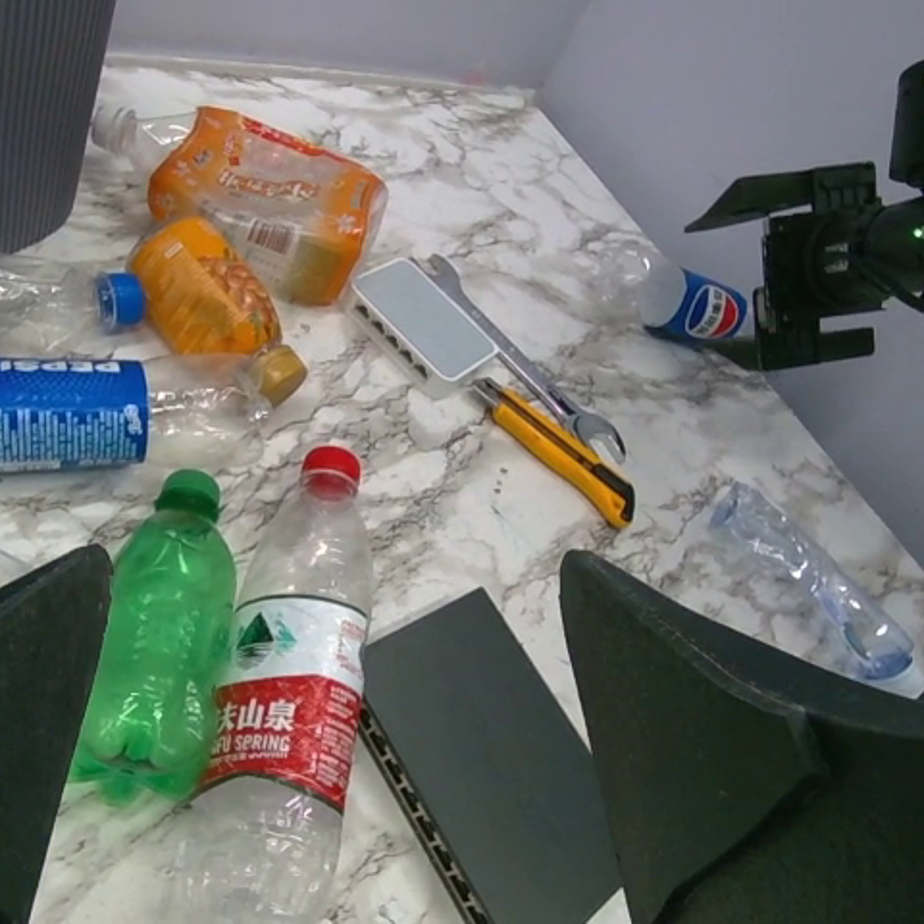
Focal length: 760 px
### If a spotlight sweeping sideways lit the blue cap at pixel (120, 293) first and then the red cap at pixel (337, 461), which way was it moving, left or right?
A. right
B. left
A

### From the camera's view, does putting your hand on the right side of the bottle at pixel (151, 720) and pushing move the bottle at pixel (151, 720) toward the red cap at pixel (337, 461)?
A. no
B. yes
A

